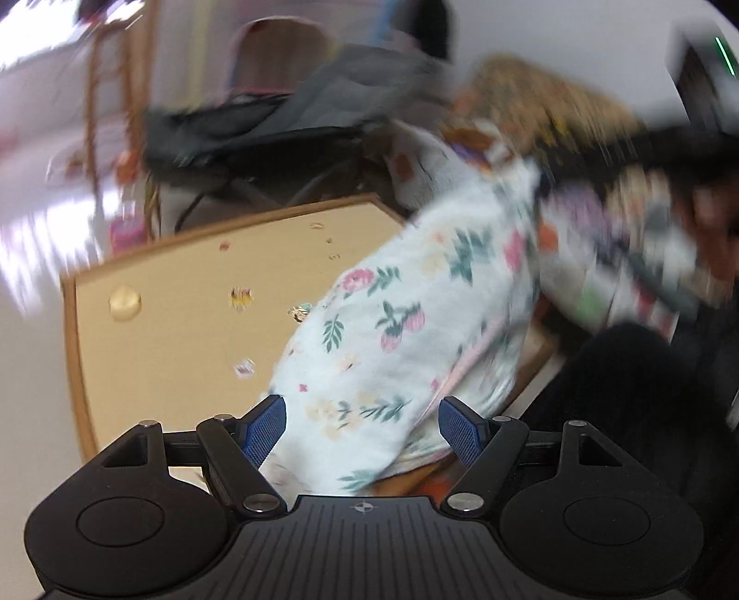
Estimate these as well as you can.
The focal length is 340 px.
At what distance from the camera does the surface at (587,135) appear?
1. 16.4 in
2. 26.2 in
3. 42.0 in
3

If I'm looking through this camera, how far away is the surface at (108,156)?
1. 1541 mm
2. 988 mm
1

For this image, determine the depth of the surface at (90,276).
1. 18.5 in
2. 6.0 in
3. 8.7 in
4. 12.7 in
4

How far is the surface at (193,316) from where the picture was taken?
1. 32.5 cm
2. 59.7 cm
1

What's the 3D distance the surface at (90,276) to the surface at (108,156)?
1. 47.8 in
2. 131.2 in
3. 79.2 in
3

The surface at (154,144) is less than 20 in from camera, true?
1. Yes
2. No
2

